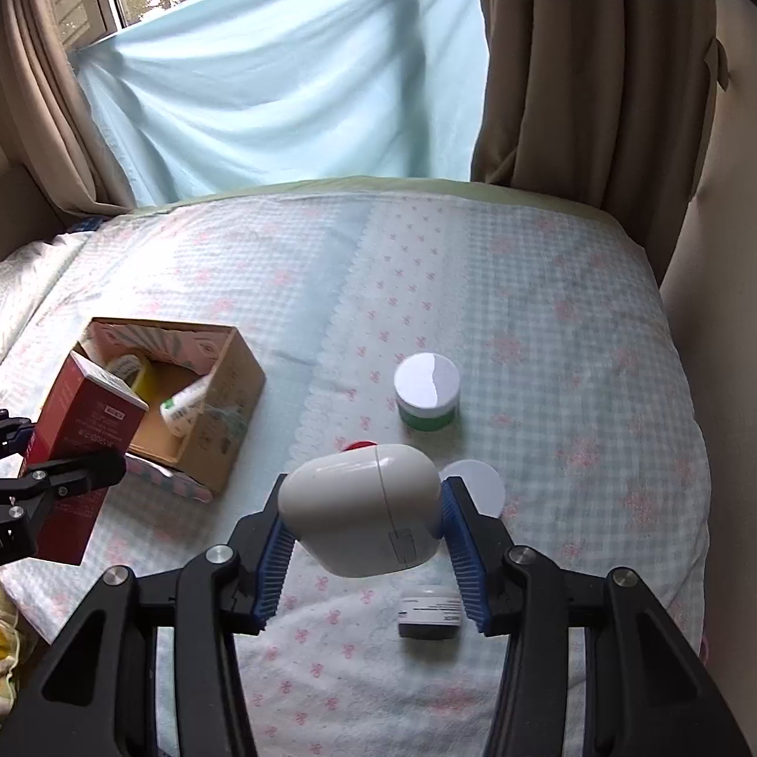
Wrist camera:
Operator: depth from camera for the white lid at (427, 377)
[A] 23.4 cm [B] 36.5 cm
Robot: [B]
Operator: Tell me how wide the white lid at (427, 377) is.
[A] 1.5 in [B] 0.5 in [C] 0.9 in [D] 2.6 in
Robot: [D]
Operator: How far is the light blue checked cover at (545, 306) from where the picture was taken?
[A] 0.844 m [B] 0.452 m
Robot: [B]
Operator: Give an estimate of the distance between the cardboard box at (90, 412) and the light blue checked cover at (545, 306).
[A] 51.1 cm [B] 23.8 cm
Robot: [A]
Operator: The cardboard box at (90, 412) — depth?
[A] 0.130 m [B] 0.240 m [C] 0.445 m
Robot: [A]
